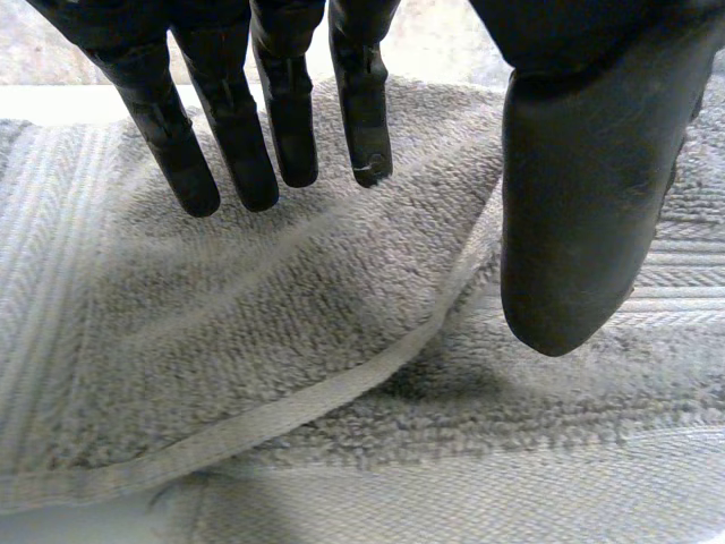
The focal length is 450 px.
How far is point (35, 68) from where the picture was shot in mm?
503

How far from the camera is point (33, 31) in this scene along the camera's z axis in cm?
48.6
